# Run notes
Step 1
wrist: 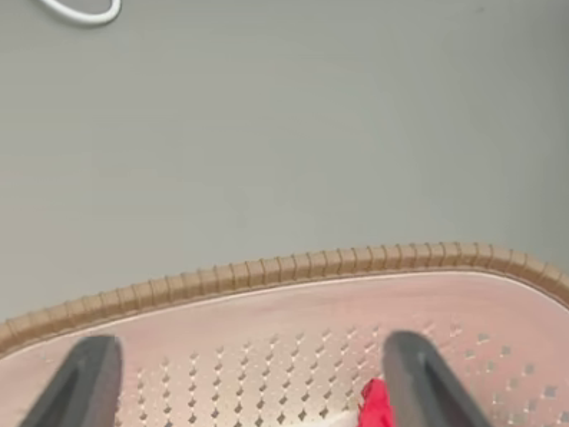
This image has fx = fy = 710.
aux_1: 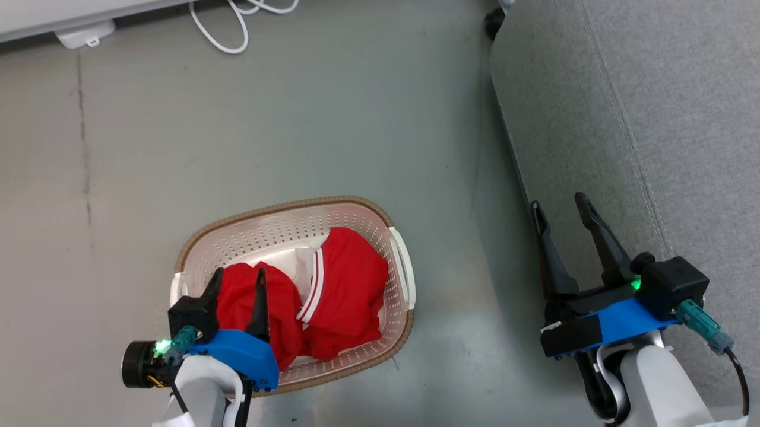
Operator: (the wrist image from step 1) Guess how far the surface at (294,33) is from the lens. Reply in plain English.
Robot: Looks like 60.4 centimetres.
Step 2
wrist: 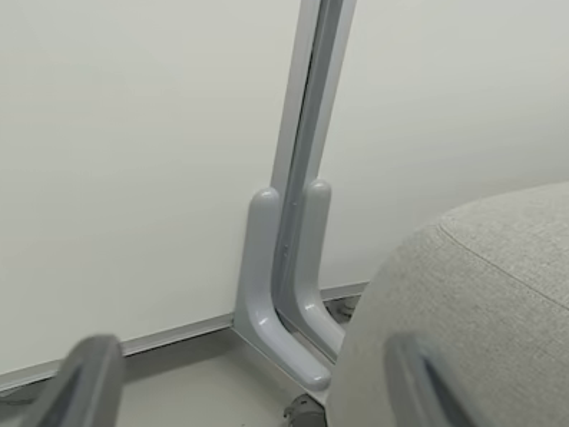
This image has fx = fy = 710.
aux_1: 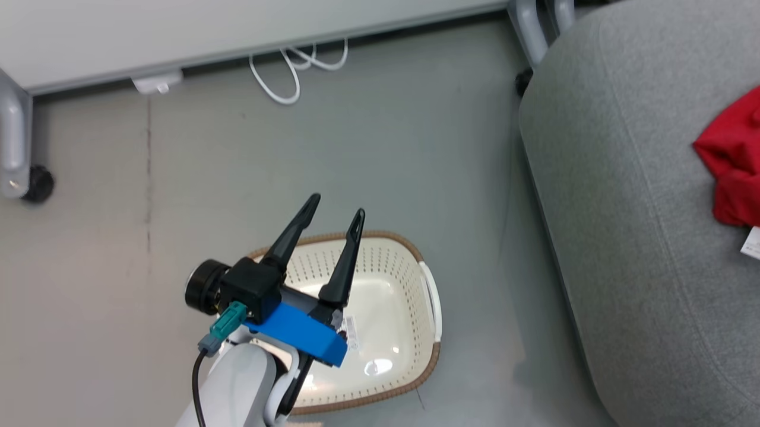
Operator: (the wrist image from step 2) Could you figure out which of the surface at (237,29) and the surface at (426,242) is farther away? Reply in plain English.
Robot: The more distant is the surface at (237,29).
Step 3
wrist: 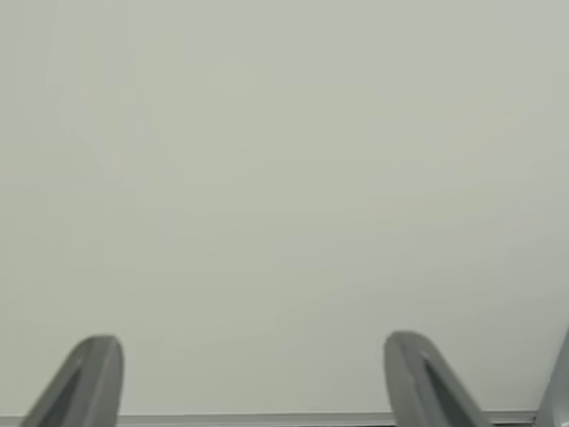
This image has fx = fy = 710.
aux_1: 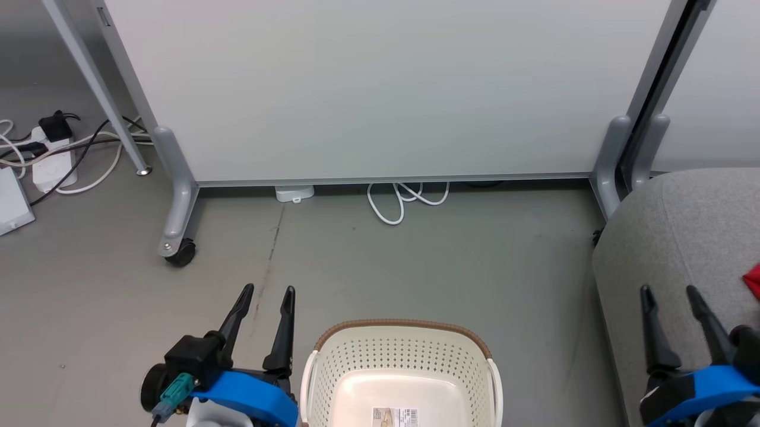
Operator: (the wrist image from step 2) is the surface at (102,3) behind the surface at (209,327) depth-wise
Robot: no
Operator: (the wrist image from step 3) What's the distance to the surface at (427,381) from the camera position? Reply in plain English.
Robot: Maybe 8.4 centimetres.
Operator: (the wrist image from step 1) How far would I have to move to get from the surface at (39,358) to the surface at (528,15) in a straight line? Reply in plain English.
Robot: That's roughly 55.5 centimetres.
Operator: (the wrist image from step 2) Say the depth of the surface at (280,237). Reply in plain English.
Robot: Approximately 85.7 centimetres.
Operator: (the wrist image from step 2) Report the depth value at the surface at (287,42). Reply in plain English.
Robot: I'd estimate 73.4 centimetres.
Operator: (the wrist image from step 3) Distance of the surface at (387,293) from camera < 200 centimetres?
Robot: yes
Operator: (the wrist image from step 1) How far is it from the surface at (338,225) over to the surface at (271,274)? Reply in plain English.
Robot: Roughly 22.0 centimetres.
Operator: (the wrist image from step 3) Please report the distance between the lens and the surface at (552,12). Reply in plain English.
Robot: It's 72.3 centimetres away.
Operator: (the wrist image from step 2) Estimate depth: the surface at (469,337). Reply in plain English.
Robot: 48.2 centimetres, roughly.
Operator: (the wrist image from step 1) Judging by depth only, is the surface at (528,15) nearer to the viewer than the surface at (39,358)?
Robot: no
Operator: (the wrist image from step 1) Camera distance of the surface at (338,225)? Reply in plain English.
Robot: It's roughly 49.2 centimetres from the lens.
